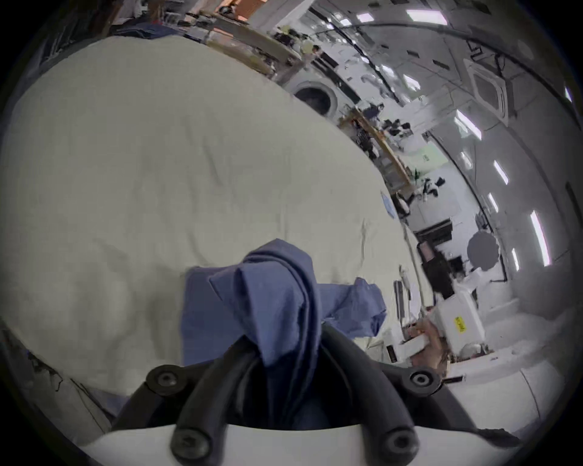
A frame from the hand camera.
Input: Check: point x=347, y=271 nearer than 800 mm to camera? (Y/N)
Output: Y
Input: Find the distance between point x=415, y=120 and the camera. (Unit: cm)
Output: 451.2 cm
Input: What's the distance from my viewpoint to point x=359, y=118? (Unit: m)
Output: 1.364 m
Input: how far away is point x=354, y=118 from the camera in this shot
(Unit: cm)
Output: 139.7 cm
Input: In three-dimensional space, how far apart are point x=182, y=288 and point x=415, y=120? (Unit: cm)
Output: 780.1 cm
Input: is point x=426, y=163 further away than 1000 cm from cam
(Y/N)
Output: N
